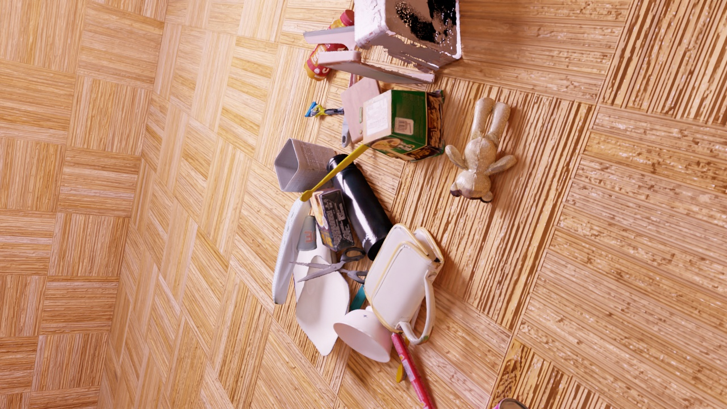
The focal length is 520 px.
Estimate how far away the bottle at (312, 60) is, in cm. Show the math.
Edge pixels: (353, 12), (309, 77)
True span across the line of sight ≈ 17.5 cm
Span in pixels = √((353 - 309)² + (77 - 12)²) = 78 px
Depth = focal length × true span / span in pixels = 520 × 17.5 / 78 = 116.7 cm
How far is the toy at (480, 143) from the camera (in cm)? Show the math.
Edge pixels: (509, 106), (451, 195)
True span across the line of sight ≈ 15.9 cm
Span in pixels = √((509 - 451)² + (195 - 106)²) = 106 px
Depth = focal length × true span / span in pixels = 520 × 15.9 / 106 = 78.0 cm
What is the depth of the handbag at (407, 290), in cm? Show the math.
Edge pixels: (428, 230), (408, 340)
True span across the line of sight ≈ 18.5 cm
Span in pixels = √((428 - 408)² + (340 - 230)²) = 112 px
Depth = focal length × true span / span in pixels = 520 × 18.5 / 112 = 85.9 cm
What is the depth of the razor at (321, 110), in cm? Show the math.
Edge pixels: (304, 115), (344, 112)
True span across the line of sight ≈ 9.0 cm
Span in pixels = √((344 - 304)² + (115 - 112)²) = 40 px
Depth = focal length × true span / span in pixels = 520 × 9.0 / 40 = 117.0 cm
